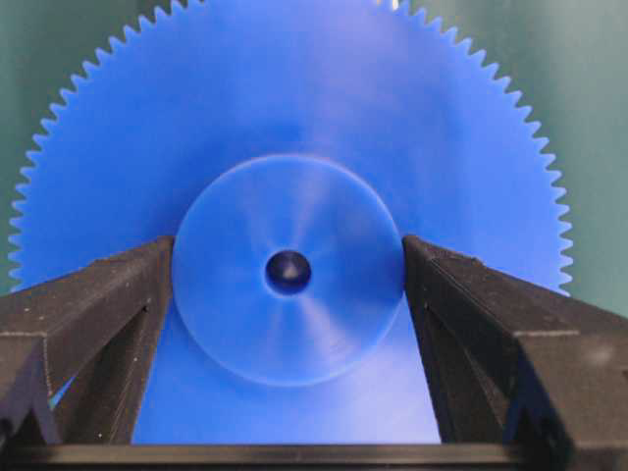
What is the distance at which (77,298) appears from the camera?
0.383 ft

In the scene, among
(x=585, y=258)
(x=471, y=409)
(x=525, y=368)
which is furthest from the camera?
(x=585, y=258)

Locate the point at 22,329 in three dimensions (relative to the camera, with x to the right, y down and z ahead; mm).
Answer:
(-46, 16, 101)

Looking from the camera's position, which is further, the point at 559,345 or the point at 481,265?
the point at 481,265

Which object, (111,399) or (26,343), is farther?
(111,399)

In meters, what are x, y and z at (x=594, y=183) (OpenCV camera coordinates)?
(0.111, -0.019, 0.238)

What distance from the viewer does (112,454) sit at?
82 mm

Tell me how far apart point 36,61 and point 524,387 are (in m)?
0.242

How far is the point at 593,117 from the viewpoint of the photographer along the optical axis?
0.235 m

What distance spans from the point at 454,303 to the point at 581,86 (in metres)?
0.152

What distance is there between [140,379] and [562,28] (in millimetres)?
195

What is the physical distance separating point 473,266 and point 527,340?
0.041 m

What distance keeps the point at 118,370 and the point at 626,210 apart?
0.648 feet

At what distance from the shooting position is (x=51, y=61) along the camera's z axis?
260 mm

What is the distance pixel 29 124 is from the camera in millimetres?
264

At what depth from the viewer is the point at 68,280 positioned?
0.421 ft

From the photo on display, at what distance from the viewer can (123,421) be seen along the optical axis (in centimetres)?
13.2

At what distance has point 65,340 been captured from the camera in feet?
0.348

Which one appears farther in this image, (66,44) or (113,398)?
(66,44)

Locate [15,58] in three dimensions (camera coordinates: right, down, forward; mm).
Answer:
(-121, -73, 261)

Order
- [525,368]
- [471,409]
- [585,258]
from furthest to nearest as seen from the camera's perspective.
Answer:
[585,258] > [471,409] > [525,368]

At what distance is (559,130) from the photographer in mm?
237

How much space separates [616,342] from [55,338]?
0.289 feet
